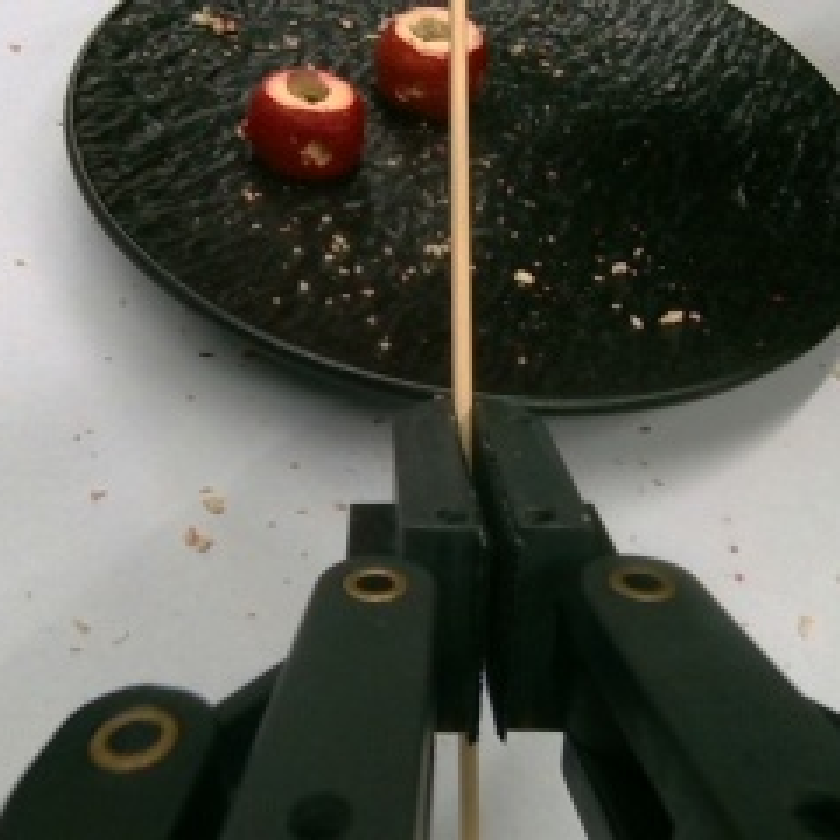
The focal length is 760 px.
> For the black textured plate at (684,194), the stationary target, which direction must the cored red fruit at (306,110) be moved horizontally in the image?
right
> Looking at the gripper camera image, is the cored red fruit at (306,110) wider than 50 mm?
nope
